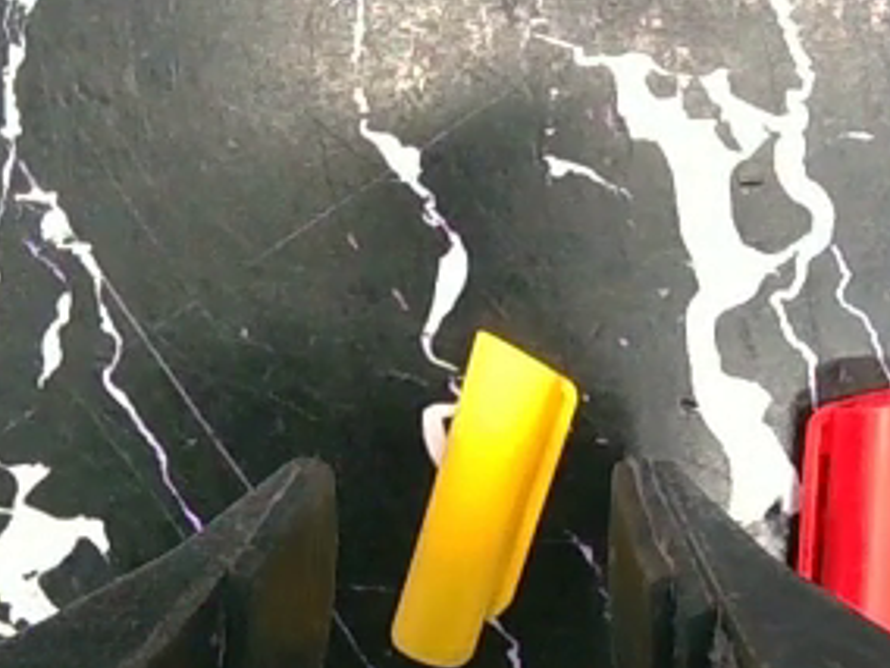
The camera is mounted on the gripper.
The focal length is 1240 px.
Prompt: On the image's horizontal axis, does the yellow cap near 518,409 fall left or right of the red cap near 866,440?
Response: left

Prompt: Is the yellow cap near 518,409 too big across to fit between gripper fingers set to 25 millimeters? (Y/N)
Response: N

